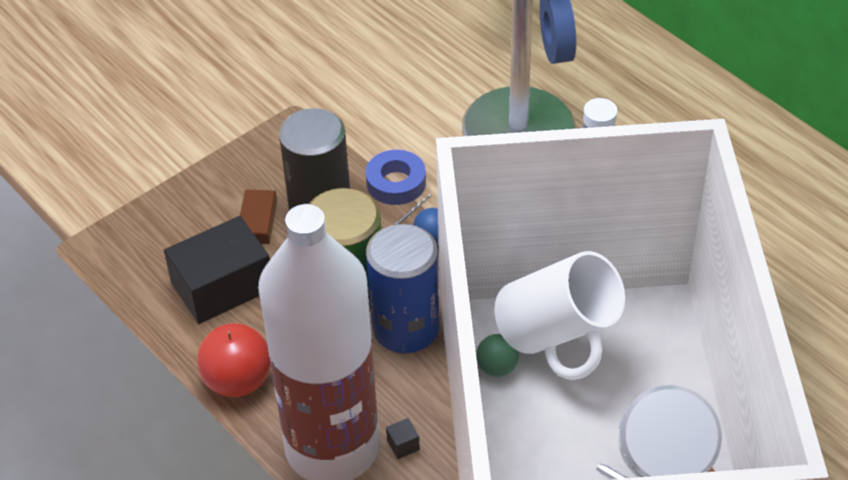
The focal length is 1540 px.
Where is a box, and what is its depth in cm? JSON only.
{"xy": [217, 268], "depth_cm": 150.2}
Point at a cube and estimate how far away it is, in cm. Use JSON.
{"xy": [402, 438], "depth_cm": 140.2}
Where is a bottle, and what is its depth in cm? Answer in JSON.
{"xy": [320, 351], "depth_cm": 125.0}
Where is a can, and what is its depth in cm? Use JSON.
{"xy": [403, 288], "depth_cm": 141.6}
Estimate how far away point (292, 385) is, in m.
1.294
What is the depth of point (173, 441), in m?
2.493
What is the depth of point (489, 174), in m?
1.401
